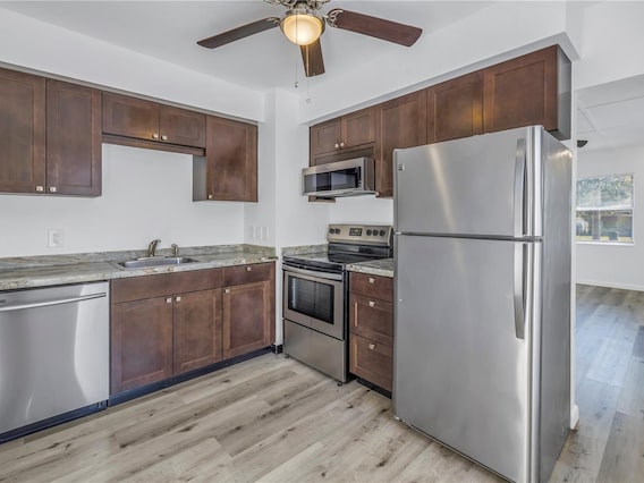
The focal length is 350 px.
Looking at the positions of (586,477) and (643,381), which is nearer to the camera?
(586,477)

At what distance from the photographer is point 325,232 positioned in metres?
3.78

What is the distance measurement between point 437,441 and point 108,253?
9.03ft

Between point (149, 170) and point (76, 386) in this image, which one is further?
point (149, 170)

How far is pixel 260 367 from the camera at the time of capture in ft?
10.1

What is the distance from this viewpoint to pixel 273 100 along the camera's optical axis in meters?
3.34

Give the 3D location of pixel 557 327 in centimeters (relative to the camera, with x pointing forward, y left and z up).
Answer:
(180, -121, -44)

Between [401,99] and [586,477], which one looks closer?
[586,477]

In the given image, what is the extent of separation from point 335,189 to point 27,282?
219cm

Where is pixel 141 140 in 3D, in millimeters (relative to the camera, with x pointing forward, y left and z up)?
(2782, 1421, 797)

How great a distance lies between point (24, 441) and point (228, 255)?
1.85 metres

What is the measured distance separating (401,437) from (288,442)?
0.67 meters

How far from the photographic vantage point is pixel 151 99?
280 centimetres

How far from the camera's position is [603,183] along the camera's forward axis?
20.2ft

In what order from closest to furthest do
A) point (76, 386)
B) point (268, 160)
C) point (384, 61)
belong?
point (76, 386) → point (384, 61) → point (268, 160)

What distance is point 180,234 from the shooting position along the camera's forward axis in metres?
3.31

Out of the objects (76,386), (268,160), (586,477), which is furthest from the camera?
(268,160)

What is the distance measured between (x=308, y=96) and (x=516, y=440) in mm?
3076

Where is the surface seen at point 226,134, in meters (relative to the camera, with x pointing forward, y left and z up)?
(3.27, 0.89, 0.99)

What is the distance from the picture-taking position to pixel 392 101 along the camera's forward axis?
2.79 m

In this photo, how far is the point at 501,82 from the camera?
6.98 ft

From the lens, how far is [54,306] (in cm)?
215

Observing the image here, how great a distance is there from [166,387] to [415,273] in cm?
208
